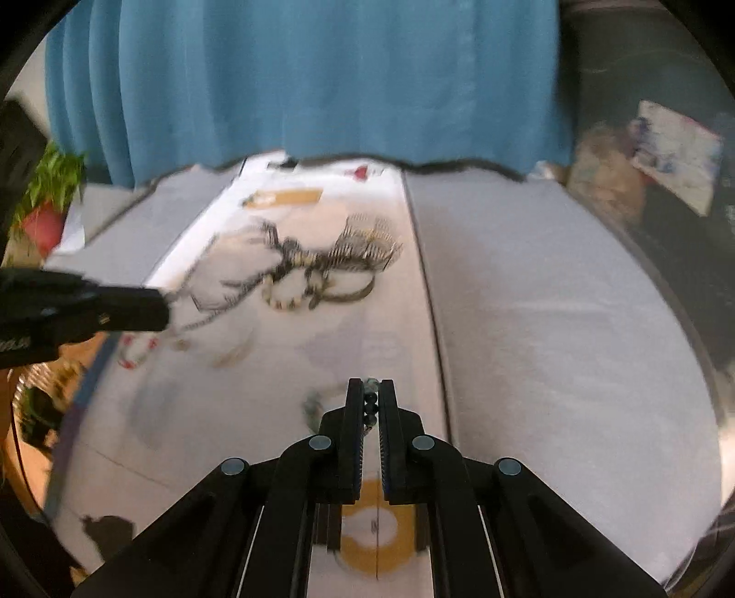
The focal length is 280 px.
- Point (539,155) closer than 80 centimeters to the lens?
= Yes.
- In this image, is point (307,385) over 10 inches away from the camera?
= No.
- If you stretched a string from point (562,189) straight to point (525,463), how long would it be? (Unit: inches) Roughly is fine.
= 22
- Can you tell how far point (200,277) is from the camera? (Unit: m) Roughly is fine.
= 0.26
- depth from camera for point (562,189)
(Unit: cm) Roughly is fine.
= 45
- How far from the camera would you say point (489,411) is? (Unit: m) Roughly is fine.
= 0.16
